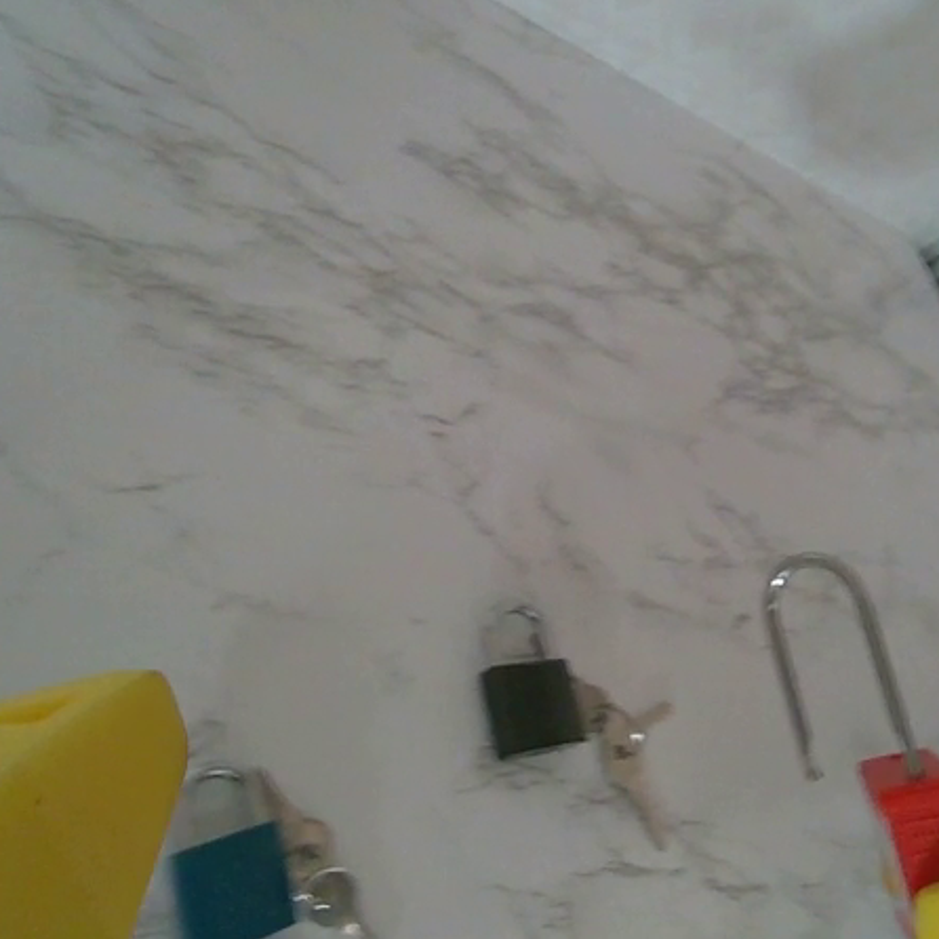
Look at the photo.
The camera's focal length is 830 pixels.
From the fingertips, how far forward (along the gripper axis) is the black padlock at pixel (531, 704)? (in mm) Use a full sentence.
The fingertips would come level with the black padlock at pixel (531, 704) after a forward move of 120 millimetres.
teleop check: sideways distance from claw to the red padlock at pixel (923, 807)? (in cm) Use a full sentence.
Laterally, the red padlock at pixel (923, 807) lies away from the gripper tips by 7.6 centimetres right.
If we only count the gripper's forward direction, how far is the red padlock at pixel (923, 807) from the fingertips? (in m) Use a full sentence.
The remaining forward travel before the fingers are even with the red padlock at pixel (923, 807) is 0.059 metres.
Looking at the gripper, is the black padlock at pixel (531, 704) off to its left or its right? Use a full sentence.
To grasp the black padlock at pixel (531, 704), the jaws have to slide left.
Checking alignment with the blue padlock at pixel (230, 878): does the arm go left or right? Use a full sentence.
In the photo, the blue padlock at pixel (230, 878) is found to the left of the gripper.
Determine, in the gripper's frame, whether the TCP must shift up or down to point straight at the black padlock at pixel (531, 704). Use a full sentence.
In the gripper's own frame, the vertical direction toward the black padlock at pixel (531, 704) is down.
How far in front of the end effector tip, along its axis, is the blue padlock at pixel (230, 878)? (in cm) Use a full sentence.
Measured along the approach axis, the fingertips are short of the blue padlock at pixel (230, 878) by 4.7 centimetres.
